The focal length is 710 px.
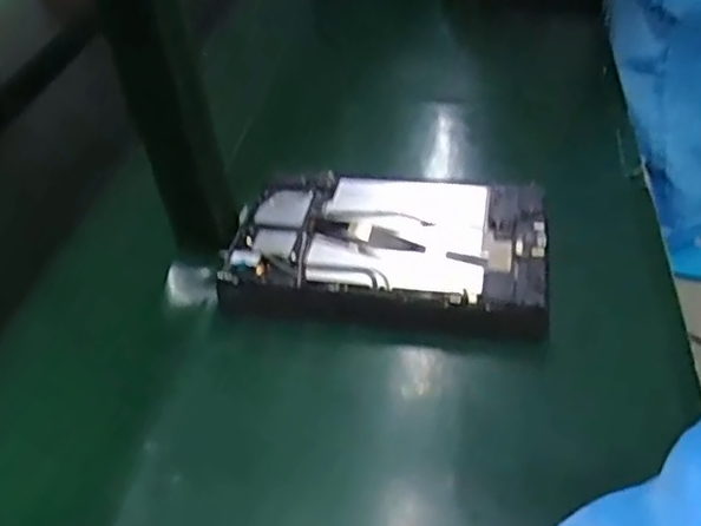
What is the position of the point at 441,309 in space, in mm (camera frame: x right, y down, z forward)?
(64, 33, 500)

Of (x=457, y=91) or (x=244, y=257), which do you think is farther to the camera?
(x=457, y=91)

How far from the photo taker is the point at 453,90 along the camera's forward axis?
105.1cm

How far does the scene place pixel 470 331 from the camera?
0.501 metres

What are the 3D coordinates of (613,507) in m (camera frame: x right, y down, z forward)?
(0.120, 0.112, 0.326)

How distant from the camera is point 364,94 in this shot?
126.1 cm

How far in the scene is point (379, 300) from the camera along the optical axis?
0.509m

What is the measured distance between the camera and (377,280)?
1.727 ft

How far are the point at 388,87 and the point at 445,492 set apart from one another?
805 millimetres

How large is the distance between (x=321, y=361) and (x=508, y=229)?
0.175m

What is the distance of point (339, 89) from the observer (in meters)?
1.307

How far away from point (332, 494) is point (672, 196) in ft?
1.968

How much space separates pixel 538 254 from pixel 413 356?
120mm

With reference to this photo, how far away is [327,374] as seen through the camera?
52.1cm

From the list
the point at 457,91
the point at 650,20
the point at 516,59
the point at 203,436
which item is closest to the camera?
the point at 203,436

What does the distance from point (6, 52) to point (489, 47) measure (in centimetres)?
94.1

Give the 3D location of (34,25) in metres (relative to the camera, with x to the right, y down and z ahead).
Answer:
(-0.583, -0.439, 1.312)

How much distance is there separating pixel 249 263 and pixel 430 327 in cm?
14.8

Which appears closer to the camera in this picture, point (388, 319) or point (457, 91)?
point (388, 319)

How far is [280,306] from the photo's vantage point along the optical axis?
0.525m

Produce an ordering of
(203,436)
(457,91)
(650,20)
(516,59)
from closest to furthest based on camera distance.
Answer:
(203,436) → (650,20) → (516,59) → (457,91)

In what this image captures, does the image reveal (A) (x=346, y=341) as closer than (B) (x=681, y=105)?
Yes

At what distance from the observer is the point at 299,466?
522 millimetres
